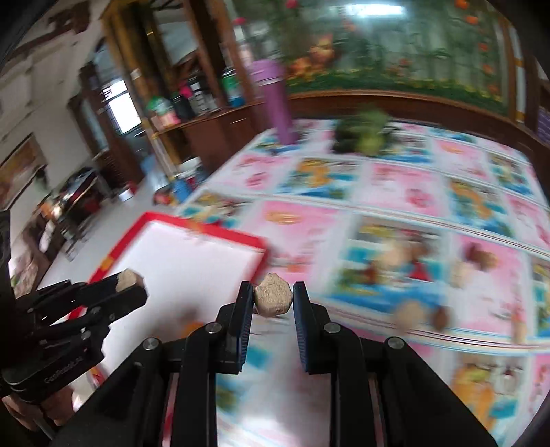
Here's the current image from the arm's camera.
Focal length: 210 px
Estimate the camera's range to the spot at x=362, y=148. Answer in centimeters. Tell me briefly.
The camera sees the spot at x=362, y=148 at a depth of 35.1 cm.

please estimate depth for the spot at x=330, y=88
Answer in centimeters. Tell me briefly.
The z-distance from the camera to the spot at x=330, y=88 is 101.4 cm.

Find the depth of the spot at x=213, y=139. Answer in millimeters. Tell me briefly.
The spot at x=213, y=139 is at a depth of 1431 mm.

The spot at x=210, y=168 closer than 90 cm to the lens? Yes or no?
no

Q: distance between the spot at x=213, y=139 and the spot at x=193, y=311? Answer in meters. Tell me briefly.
The real-world distance between the spot at x=213, y=139 and the spot at x=193, y=311 is approximately 1.484 m.

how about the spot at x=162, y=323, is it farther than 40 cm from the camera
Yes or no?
no

